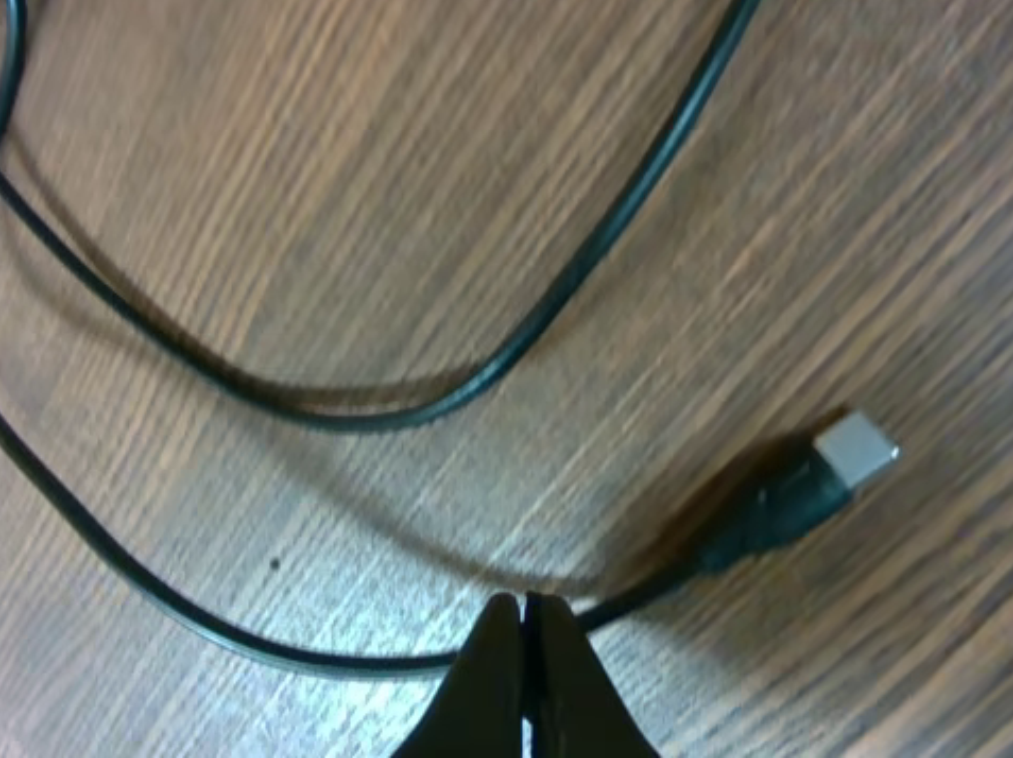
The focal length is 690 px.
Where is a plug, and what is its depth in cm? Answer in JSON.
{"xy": [799, 485], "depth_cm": 9.3}
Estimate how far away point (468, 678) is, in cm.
6.8
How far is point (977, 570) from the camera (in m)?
0.086
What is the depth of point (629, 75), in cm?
10.2
